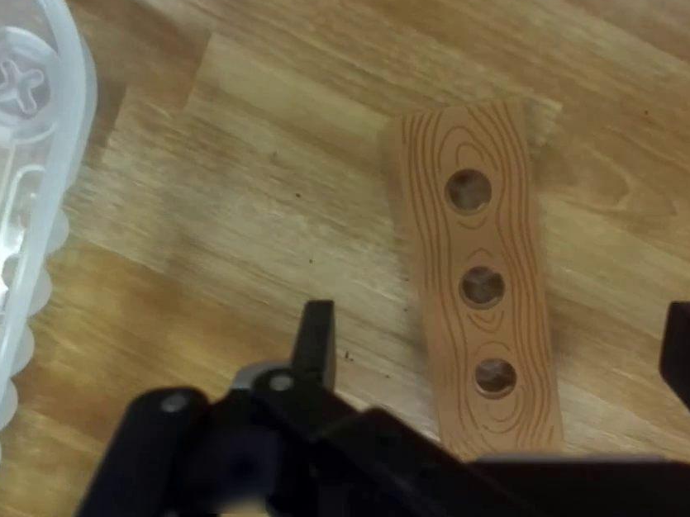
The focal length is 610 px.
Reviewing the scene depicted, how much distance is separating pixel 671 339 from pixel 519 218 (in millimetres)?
54

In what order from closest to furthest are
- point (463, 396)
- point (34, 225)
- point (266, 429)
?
point (266, 429) → point (34, 225) → point (463, 396)

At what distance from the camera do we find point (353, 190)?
191 mm

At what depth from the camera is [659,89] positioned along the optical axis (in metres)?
0.176

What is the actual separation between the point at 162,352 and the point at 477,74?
0.137 meters

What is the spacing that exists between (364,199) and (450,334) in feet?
0.165

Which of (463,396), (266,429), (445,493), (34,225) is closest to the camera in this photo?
(445,493)

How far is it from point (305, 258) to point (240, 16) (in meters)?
0.077

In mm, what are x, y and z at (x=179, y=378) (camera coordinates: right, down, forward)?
(-56, 41, 210)

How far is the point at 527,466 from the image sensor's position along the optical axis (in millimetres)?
94

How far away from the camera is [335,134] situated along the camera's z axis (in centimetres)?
18.9

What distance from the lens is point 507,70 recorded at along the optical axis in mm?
180

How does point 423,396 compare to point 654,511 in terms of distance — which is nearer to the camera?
point 654,511

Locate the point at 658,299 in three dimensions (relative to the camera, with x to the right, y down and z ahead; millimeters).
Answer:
(100, 13, 187)

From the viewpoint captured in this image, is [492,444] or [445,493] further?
[492,444]

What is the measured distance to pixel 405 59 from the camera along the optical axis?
0.183m

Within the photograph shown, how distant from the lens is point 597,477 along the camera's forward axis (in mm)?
90

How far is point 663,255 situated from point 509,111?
68 millimetres

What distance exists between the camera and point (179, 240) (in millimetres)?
201

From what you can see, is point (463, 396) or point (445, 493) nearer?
point (445, 493)

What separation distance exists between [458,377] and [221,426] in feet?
0.321

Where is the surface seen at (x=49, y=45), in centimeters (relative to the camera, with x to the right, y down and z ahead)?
(-9.1, -6.6, 19.3)

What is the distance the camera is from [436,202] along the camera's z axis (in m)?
0.182
